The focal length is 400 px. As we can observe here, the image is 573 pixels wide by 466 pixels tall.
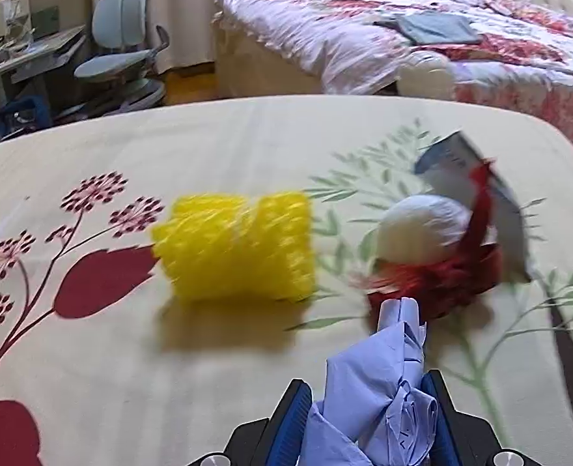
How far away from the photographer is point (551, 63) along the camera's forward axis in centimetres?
72.2

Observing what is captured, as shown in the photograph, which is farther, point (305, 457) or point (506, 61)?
point (506, 61)

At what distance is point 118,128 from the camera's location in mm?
391

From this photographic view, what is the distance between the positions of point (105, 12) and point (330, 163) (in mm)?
2419

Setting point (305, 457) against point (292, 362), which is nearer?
point (305, 457)

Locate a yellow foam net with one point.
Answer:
(239, 256)

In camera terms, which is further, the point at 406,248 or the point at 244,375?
the point at 406,248

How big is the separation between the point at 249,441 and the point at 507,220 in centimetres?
17.2

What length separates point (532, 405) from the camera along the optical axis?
5.26 inches

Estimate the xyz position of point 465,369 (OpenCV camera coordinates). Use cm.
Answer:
(7.6, 5.8, 15.2)

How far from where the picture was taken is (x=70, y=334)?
18.3 cm

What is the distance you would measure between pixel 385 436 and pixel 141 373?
11.8 centimetres

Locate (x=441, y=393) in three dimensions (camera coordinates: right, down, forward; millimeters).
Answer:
(40, 42, 93)

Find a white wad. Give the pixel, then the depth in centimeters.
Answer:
(424, 236), 17.5 centimeters

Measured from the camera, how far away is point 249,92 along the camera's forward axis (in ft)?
5.487

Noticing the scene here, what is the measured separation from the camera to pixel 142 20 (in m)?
2.019

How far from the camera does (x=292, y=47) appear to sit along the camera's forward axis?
86.5 centimetres

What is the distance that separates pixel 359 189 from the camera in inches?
10.37

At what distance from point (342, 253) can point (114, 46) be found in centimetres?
249.5

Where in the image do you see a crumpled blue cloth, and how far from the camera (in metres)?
[379,432], 0.088 metres
